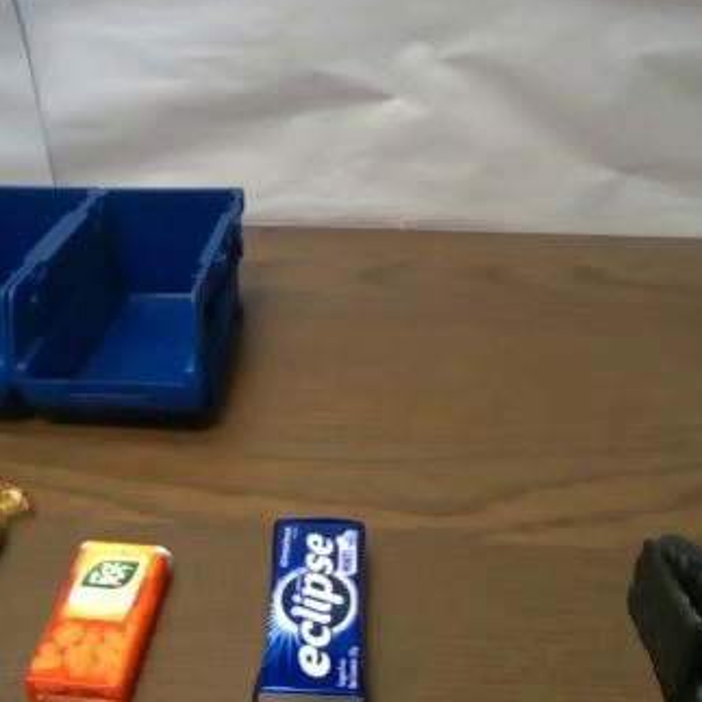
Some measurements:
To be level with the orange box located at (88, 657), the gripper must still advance 3.6 in.
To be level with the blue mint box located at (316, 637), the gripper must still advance 3.7 in.
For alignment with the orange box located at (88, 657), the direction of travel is left.
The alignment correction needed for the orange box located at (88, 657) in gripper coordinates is 3.2 in left and 6.0 in down.
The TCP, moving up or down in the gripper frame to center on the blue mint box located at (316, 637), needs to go 5.7 in down.
